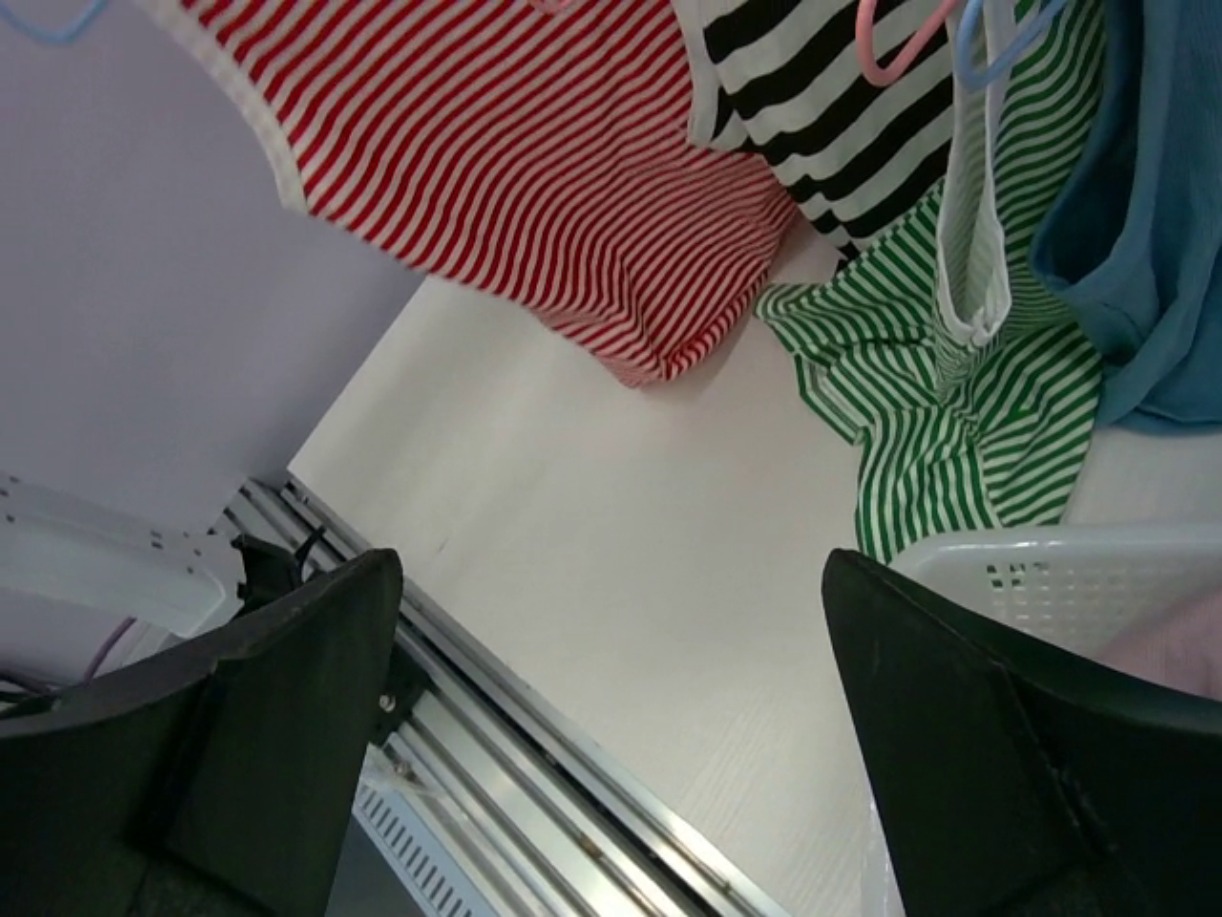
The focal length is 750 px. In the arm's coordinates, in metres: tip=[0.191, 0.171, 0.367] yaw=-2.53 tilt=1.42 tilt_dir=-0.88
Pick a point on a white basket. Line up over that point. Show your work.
White basket: pixel (1072, 583)
Spot straight below the gripper: (907, 780)
Offset right in the picture ≈ 0.103 m
Offset up in the picture ≈ 0.071 m
Picture right, in the arm's axes = (cos(yaw), sin(yaw)) = (cos(-2.53), sin(-2.53)) = (-0.819, -0.574)
Picture up, in the arm's axes = (-sin(yaw), cos(yaw)) = (0.574, -0.819)
Move = offset right × picture right + offset up × picture up = 0.103 × (-0.819, -0.574) + 0.071 × (0.574, -0.819) = (-0.044, -0.117) m
Target = tip + move = (0.191, 0.171) + (-0.044, -0.117) = (0.147, 0.054) m
Length of the move = √((-0.044)² + (-0.117)²) = 0.125 m
Lined up already (within 0.02 m)? 0.125 ≥ 0.02, so no
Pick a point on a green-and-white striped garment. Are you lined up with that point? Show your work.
Green-and-white striped garment: pixel (974, 434)
Spot straight below the gripper: (907, 780)
Offset right in the picture ≈ 0.083 m
Offset up in the picture ≈ 0.193 m
Picture right, in the arm's axes = (cos(yaw), sin(yaw)) = (cos(-2.53), sin(-2.53)) = (-0.819, -0.574)
Picture up, in the arm's axes = (-sin(yaw), cos(yaw)) = (0.574, -0.819)
Move = offset right × picture right + offset up × picture up = 0.083 × (-0.819, -0.574) + 0.193 × (0.574, -0.819) = (0.043, -0.206) m
Target = tip + move = (0.191, 0.171) + (0.043, -0.206) = (0.234, -0.035) m
Length of the move = √(0.043² + (-0.206)²) = 0.210 m
Lined up (within 0.02 m)? 0.210 ≥ 0.02, so no
